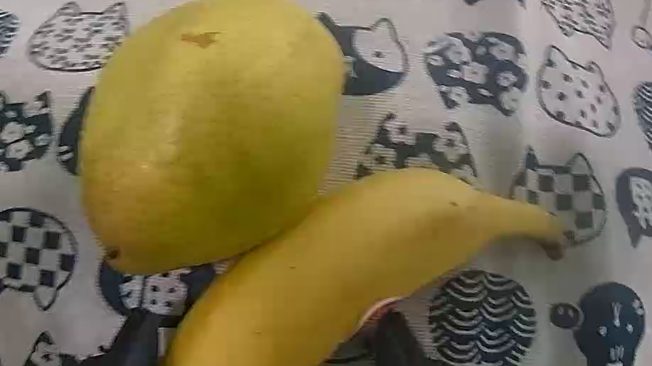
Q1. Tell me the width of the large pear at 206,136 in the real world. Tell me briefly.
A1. A grasp on the large pear at 206,136 requires a jaw opening of about 6.2 centimeters.

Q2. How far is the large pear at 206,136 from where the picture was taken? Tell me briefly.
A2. In camera coordinates, the large pear at 206,136 has a depth of 8.5 centimeters.

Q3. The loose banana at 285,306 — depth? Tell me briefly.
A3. The loose banana at 285,306 lies at roughly 10.2 centimeters from the camera.

